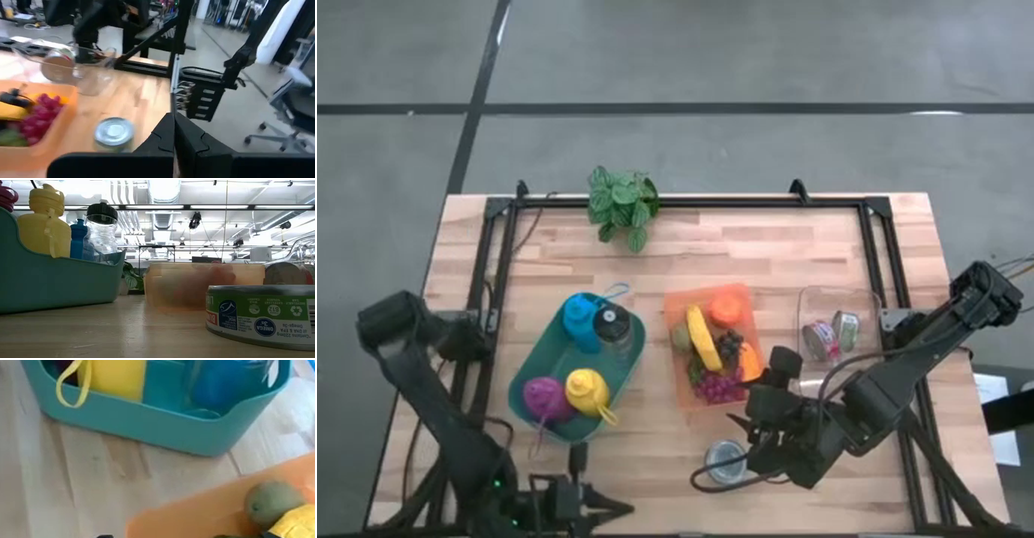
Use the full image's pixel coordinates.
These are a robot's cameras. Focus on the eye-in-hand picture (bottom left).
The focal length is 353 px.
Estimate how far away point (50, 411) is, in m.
0.39
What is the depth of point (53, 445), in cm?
39.3
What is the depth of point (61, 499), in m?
0.36
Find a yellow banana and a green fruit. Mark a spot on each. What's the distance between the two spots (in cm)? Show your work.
Yellow banana: at (295, 531), depth ≈ 28.6 cm
Green fruit: at (273, 500), depth ≈ 31.7 cm
Gap in the image plane ≈ 2.6 cm
Depth gap = 31.7 − 28.6 = 3.1 cm
Total distance = √(gap in the image plane² + depth gap²) = √(2.6² + 3.1²) = 4.0 cm
